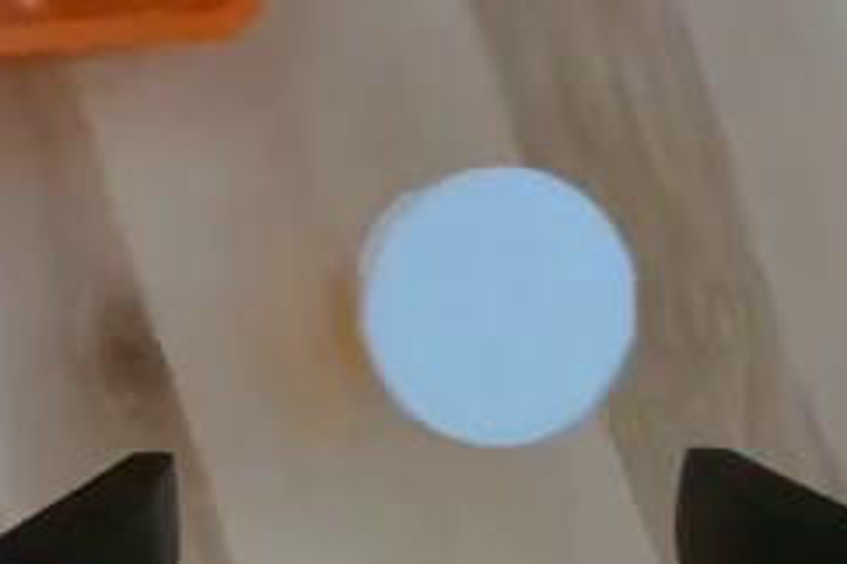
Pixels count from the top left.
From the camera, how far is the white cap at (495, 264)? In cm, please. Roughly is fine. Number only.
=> 18
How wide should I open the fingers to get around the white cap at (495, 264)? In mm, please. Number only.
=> 45
